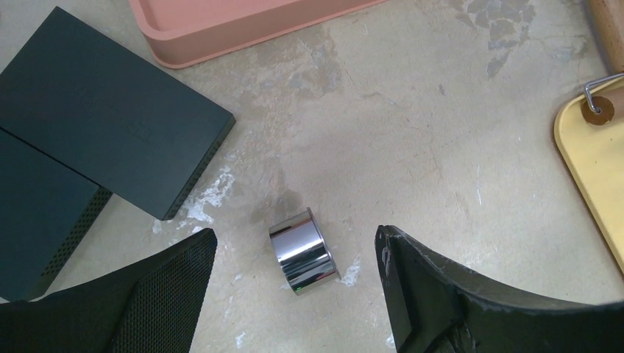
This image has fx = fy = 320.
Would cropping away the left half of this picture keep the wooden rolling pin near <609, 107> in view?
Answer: Yes
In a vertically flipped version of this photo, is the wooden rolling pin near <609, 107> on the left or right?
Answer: Right
